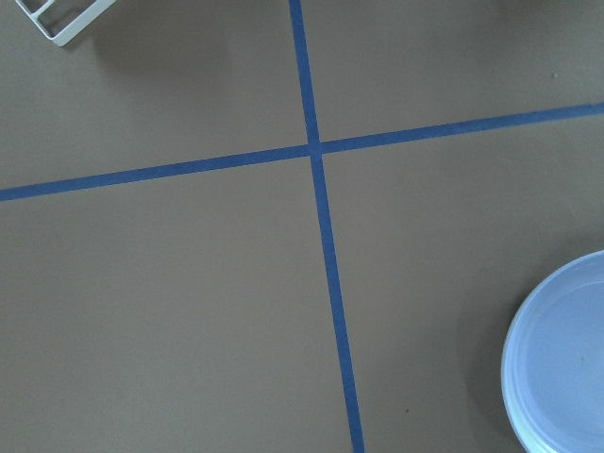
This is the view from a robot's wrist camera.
range to the spot at pixel [249, 306] (centimetres) = 37.5
viewer distance to the spot at pixel [222, 143] (centimetres) = 37.6
the spot at pixel [296, 378] depth (centimetres) = 37.4
